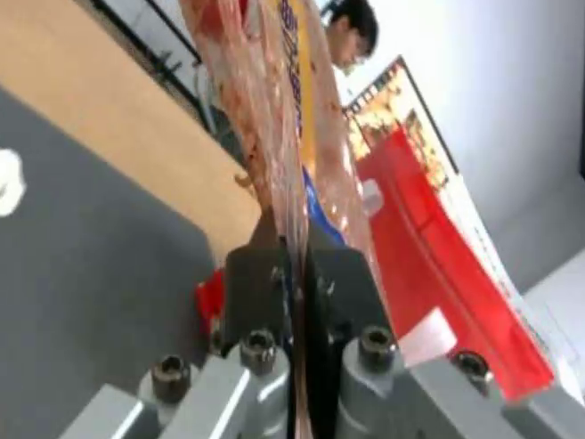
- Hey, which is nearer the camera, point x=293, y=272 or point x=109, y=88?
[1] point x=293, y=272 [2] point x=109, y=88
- 1
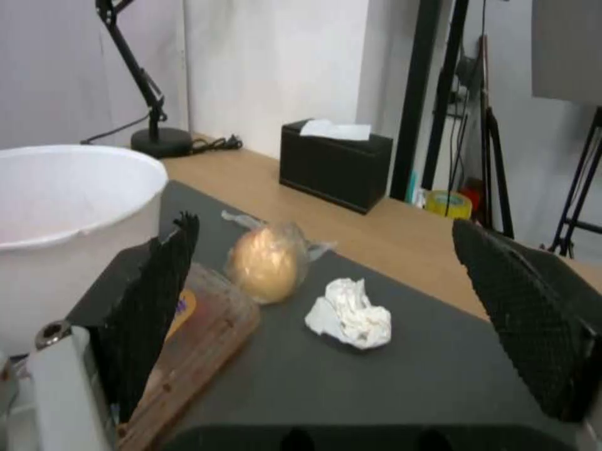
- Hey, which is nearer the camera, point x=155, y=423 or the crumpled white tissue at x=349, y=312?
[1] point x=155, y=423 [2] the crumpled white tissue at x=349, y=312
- 1
